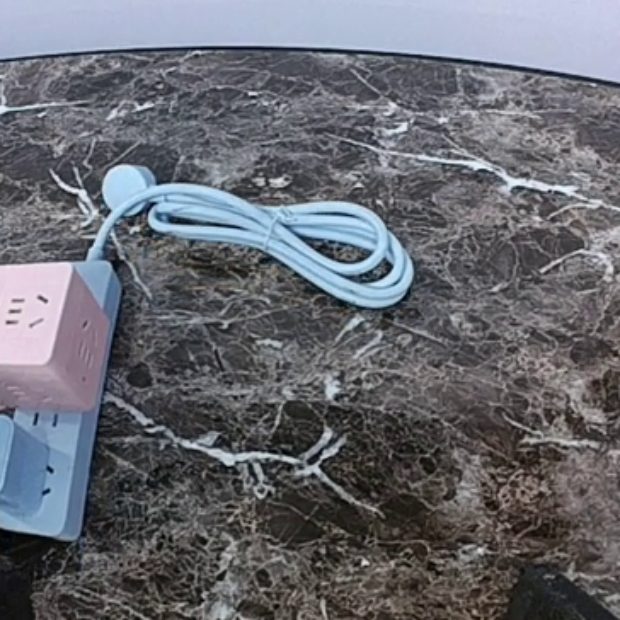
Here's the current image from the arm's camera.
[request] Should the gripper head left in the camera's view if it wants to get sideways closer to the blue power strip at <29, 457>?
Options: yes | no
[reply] yes
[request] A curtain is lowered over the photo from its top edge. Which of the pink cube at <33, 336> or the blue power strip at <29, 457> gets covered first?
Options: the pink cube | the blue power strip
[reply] the pink cube
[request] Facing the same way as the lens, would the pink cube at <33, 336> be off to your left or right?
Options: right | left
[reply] left
